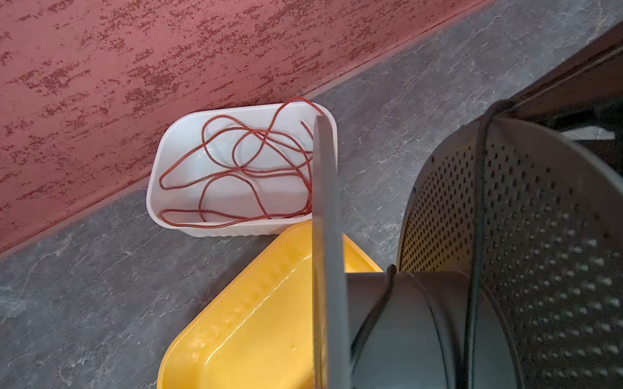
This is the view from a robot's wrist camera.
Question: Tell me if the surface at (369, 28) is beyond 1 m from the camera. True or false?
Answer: false

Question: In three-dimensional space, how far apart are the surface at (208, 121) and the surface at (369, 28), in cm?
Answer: around 27.7 cm

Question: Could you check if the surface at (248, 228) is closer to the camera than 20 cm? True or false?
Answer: false

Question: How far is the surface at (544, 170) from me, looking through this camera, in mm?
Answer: around 86 mm

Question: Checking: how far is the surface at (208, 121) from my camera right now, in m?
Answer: around 0.461 m

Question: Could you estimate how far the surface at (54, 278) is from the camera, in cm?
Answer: around 47.6 cm

